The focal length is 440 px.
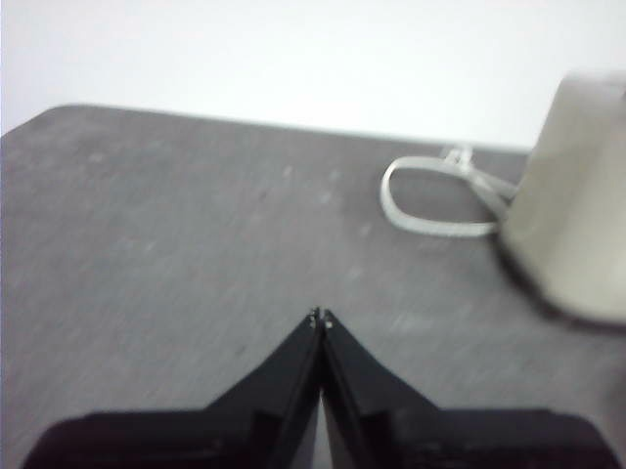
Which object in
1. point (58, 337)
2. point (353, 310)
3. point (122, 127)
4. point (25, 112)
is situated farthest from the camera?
point (25, 112)

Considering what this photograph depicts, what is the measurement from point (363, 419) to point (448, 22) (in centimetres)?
75.7

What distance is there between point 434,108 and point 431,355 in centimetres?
55.2

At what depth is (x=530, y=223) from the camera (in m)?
0.41

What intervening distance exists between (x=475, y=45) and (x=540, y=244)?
46.0cm

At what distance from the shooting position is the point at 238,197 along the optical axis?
0.52 metres

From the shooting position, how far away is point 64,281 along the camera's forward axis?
0.36m

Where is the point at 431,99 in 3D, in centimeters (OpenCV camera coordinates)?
(19.2, -23.4, 76.7)

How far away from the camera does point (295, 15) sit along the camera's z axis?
0.68m

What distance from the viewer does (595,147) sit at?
0.34 m

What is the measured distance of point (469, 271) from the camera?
0.45 m

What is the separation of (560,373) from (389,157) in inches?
17.24

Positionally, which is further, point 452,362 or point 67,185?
point 67,185

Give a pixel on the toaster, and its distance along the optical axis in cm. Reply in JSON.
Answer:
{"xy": [577, 205], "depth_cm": 35.7}

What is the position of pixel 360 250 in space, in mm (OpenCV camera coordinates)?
(41, 16, 455)

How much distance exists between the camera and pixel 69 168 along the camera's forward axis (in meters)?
0.53

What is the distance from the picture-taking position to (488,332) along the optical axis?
368 mm

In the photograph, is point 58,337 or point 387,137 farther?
point 387,137
